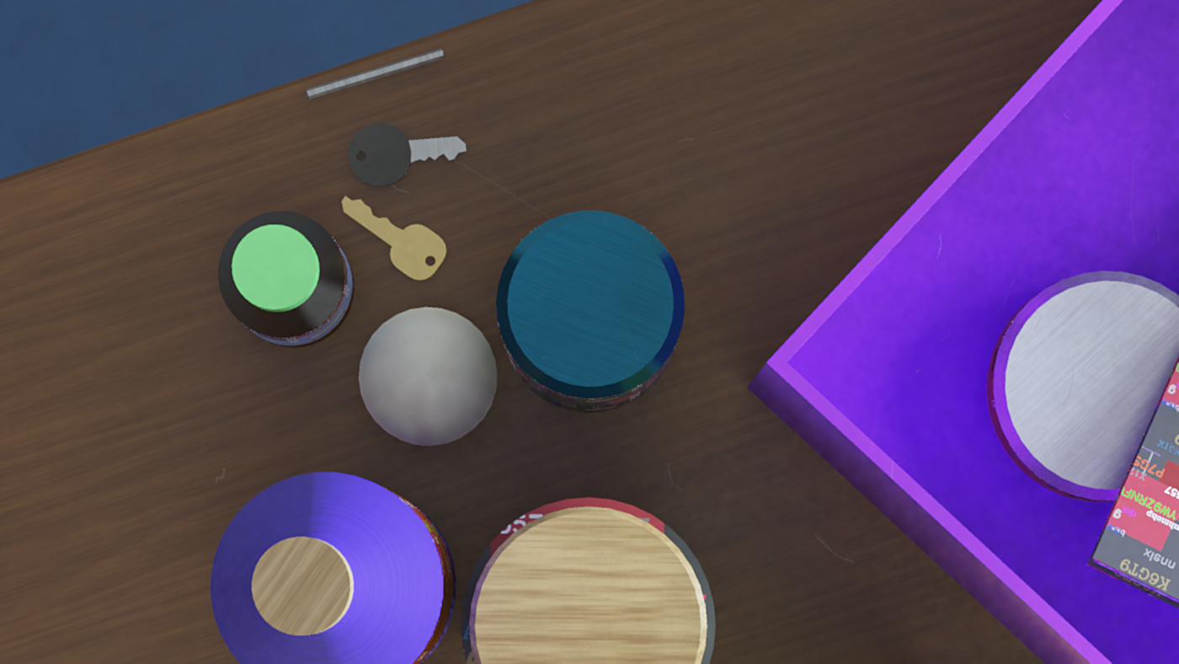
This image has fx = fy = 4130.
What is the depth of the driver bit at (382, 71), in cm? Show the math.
True span ≈ 5.3 cm
Endpoints: (308, 94), (442, 53)
Apparent span = √((442 − 308)² + (94 − 53)²) = 140 px
Distance from the camera = focal length × true span / apparent span = 4130 × 5.3 / 140 = 156.3 cm
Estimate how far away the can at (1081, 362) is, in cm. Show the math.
True span ≈ 8.3 cm
Endpoints: (1030, 478), (1121, 272)
Apparent span = √((1121 − 1030)² + (478 − 272)²) = 225 px
Distance from the camera = focal length × true span / apparent span = 4130 × 8.3 / 225 = 152.4 cm
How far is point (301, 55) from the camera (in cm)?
239.6
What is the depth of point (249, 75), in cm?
239.6
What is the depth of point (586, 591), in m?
1.40
